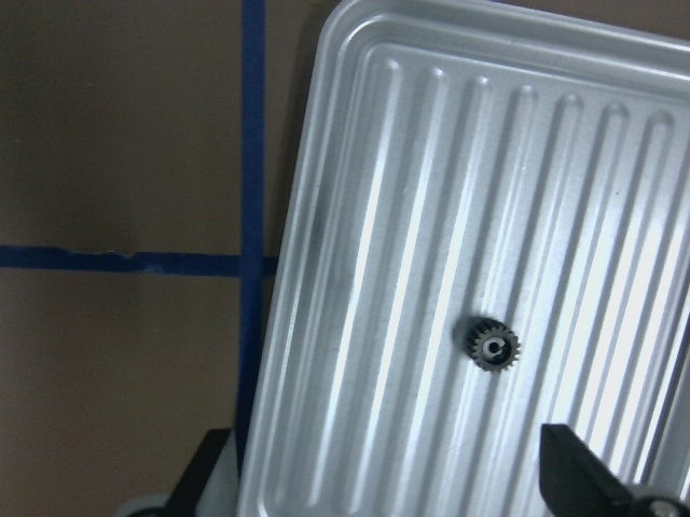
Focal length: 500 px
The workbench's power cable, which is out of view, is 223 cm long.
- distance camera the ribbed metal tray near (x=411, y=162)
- about 21.7 cm
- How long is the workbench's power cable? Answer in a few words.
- 223 cm long
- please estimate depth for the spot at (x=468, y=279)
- about 22.3 cm
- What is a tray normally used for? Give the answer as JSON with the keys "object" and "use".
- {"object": "tray", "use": "holding or carrying items"}
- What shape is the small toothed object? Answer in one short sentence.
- It is round with teeth around its edge.
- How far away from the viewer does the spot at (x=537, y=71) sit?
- about 21.3 cm
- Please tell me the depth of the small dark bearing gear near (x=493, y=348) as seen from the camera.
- about 22.0 cm
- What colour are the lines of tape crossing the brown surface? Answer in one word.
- Blue
